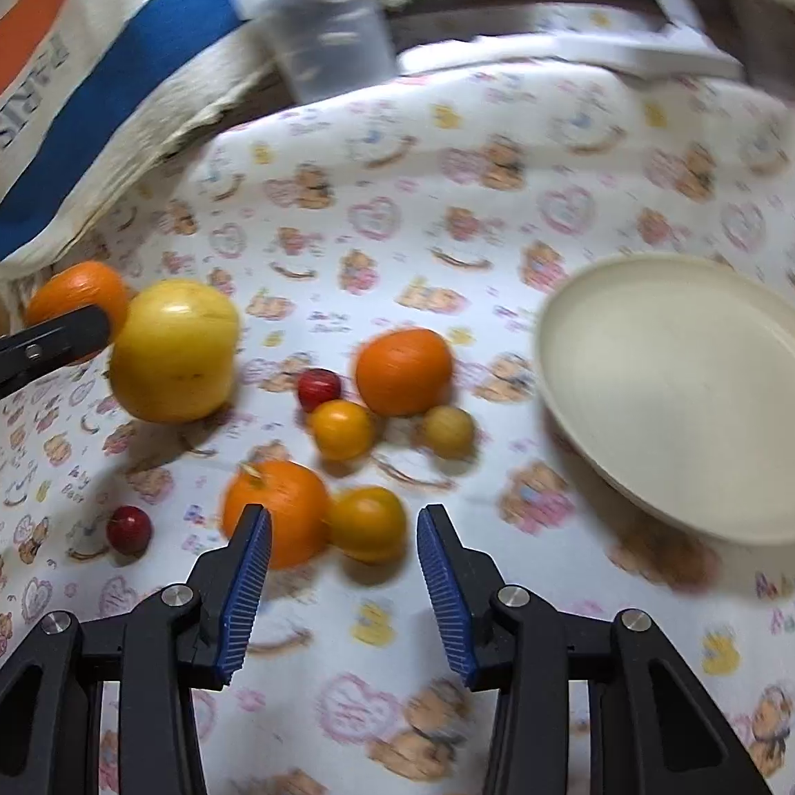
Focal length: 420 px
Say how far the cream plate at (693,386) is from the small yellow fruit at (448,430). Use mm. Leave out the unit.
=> 131
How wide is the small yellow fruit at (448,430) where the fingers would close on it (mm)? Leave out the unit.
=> 23
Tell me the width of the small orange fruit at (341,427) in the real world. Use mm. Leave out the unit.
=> 28
